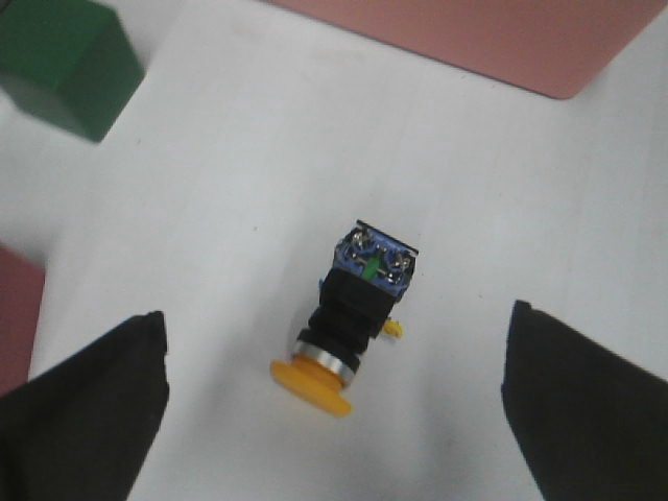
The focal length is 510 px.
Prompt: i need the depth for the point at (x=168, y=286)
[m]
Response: Around 0.25 metres

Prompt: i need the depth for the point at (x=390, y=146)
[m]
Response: Around 0.28 metres

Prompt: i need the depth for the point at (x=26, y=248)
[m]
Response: Around 0.26 metres

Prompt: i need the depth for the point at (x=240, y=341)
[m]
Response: Around 0.25 metres

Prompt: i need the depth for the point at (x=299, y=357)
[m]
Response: Around 0.21 metres

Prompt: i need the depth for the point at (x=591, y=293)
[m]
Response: Around 0.26 metres

